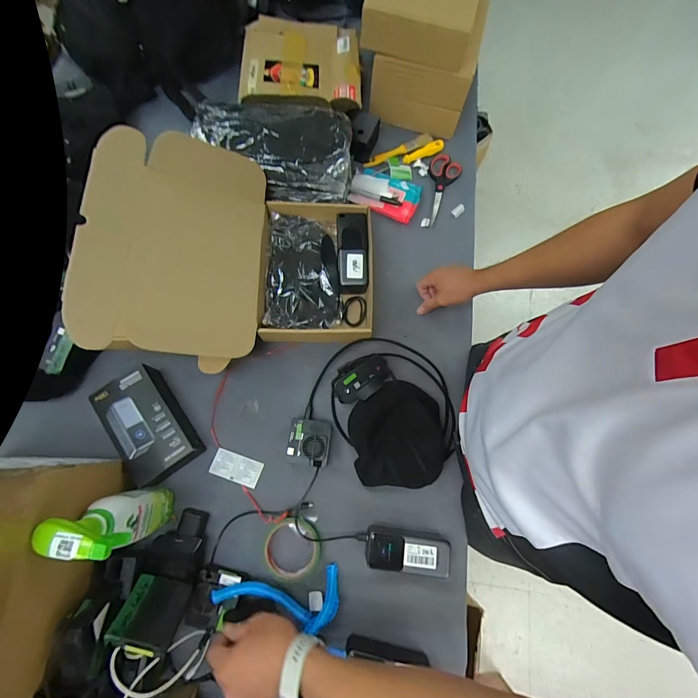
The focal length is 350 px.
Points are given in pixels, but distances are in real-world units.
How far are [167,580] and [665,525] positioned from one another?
0.583 meters

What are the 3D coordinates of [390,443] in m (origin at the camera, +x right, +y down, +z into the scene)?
(0.072, 0.165, 0.605)

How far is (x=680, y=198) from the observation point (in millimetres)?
372

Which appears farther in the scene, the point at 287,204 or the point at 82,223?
the point at 287,204

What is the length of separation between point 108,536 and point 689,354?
1.828ft

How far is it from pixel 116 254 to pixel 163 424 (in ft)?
0.906

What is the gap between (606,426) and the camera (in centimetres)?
22.7

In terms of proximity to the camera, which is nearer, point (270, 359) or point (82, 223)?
point (82, 223)

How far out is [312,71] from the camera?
787 mm

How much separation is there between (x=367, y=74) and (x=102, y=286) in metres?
0.678

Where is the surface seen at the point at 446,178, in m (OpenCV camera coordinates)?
(0.220, -0.384, 0.782)

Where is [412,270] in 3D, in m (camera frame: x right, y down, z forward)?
(0.133, -0.165, 0.728)

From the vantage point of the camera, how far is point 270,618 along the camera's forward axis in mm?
423

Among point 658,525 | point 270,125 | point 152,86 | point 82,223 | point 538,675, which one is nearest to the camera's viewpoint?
point 658,525

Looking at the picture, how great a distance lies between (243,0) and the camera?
0.804 meters

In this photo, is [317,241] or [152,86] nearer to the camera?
[317,241]

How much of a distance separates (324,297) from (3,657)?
2.057 ft

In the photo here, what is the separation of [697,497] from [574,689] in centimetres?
142.7

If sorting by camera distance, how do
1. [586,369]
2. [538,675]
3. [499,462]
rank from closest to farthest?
1. [586,369]
2. [499,462]
3. [538,675]

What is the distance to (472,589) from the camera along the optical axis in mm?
1196

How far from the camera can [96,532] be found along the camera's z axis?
0.411 m

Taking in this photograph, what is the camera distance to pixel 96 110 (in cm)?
76.3

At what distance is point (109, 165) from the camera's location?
0.539 meters
